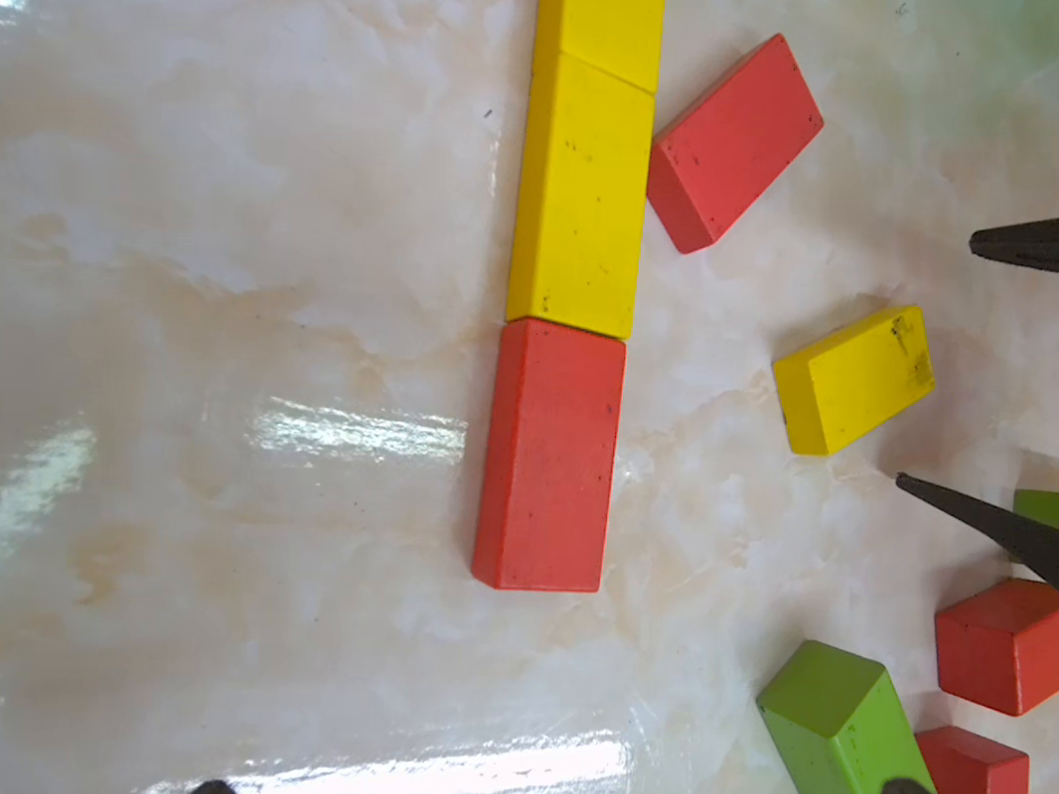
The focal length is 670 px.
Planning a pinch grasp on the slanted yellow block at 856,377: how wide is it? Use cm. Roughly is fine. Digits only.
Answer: 3
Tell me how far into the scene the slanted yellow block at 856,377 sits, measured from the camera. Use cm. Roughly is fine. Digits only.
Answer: 21
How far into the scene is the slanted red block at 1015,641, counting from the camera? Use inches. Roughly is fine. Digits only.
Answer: 9
